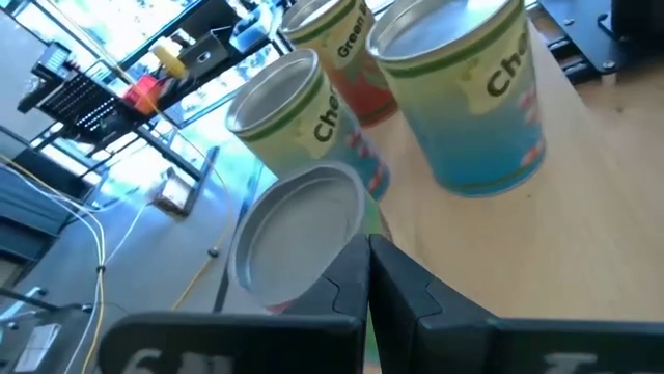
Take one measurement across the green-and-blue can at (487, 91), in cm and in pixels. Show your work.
Physical size ≈ 6.2 cm
Edge pixels: (399, 103), (536, 85)
Apparent size = sqrt((536 - 399)^2 + (103 - 85)^2) = 138 px
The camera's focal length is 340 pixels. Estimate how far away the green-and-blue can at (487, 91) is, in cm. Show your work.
Depth = focal length * physical size / apparent size = 340 * 6.2 / 138 = 15.3 cm
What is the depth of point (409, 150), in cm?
25.1
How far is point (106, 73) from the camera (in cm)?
226.1
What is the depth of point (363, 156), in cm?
21.8
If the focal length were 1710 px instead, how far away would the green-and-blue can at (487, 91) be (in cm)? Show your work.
Depth = focal length * physical size / apparent size = 1710 * 6.2 / 138 = 76.8 cm
